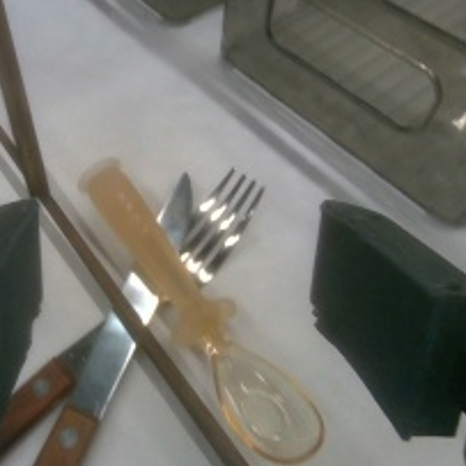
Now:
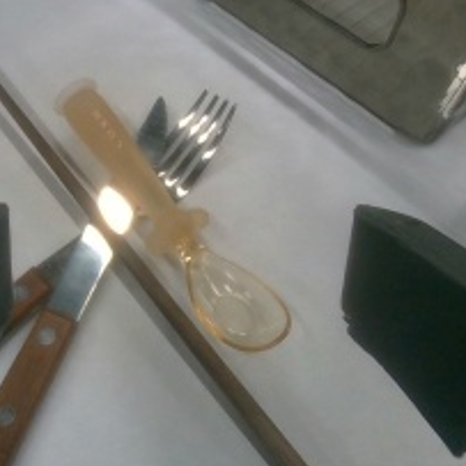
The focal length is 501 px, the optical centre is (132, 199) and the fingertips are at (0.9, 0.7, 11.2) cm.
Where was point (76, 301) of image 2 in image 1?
[99, 397]
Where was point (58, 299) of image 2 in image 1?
[80, 394]
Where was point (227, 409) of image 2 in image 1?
out of view
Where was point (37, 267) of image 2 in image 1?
[59, 357]
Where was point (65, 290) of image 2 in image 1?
[87, 384]
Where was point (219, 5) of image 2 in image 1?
[243, 72]
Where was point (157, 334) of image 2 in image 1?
[182, 434]
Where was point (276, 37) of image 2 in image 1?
[302, 108]
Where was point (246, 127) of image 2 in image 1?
[272, 204]
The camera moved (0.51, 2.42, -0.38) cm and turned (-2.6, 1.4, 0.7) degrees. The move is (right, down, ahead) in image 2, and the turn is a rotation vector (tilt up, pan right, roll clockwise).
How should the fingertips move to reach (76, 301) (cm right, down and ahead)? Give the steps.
Match in image 1: (99, 397)
Lens distortion: small
Without the rotation = (99, 397) rotated by (2.6, -1.4, -0.7) degrees = (90, 372)
Shift in y = 372 - 301 = 71 px
Pixels from centre = 372 - 199 = 173 px
Depth = (focal length * move down - pixels from centre * move ahead) / shift = (501 * 2.42 - 173 * (-0.38)) / 71 = (1212.42 - (-65.74)) / 71 = 1278.16 / 71 = 18.0 cm
Right of the camera = (x - centre x) * depth / focal length = (76 - 132) * 18.0 / 501 = -2.0 cm
Down from the camera = (y - centre y) * depth / focal length = (301 - 199) * 18.0 / 501 = 3.7 cm
Offset = (right, down, depth) - fingertips = (-2.0, 3.7, 18.0) - (0.9, 0.7, 11.2) = (-2.9, 3.0, 6.8) cm
Would closing now pinch that exact spot? no
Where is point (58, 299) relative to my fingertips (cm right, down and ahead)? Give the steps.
Match in image 1: (80, 394)
Lens distortion: small
Without the rotation = (80, 394) rotated by (2.6, -1.4, -0.7) degrees = (71, 369)
Shift in y = 369 - 299 = 70 px
Pixels from centre = 369 - 199 = 170 px
Depth = (focal length * move down - pixels from centre * move ahead) / shift = (501 * 2.42 - 170 * (-0.38)) / 70 = (1212.42 - (-64.6)) / 70 = 1277.02 / 70 = 18.2 cm
Right of the camera = (x - centre x) * depth / focal length = (58 - 132) * 18.2 / 501 = -2.7 cm
Down from the camera = (y - centre y) * depth / focal length = (299 - 199) * 18.2 / 501 = 3.6 cm
Offset = (right, down, depth) - fingertips = (-2.7, 3.6, 18.2) - (0.9, 0.7, 11.2) = (-3.6, 2.9, 7.0) cm
Would closing now pinch that exact spot? no
